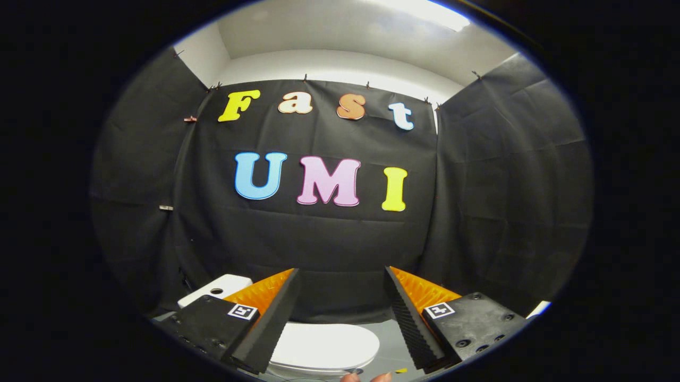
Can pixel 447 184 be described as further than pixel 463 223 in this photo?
Yes

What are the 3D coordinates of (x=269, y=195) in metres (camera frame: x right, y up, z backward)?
(-0.427, 0.017, -0.918)

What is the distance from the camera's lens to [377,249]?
1005mm

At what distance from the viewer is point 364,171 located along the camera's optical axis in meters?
1.048

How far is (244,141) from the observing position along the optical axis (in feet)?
3.016

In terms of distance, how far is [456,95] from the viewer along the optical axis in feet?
3.096

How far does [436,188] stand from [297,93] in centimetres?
129.0

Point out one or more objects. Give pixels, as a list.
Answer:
- white cistern (218, 288)
- white toilet lid (324, 345)

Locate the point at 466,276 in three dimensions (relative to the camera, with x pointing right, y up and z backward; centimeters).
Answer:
(68.9, -51.3, -71.0)

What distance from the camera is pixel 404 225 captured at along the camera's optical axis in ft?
3.471

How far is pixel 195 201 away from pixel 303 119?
960mm

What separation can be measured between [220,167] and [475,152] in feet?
5.192

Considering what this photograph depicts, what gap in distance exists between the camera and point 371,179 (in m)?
1.050

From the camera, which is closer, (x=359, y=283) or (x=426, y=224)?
(x=359, y=283)

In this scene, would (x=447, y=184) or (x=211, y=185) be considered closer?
(x=211, y=185)

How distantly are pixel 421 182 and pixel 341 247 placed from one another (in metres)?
0.720

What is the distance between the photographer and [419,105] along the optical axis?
122.2cm

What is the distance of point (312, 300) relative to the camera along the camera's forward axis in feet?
2.981
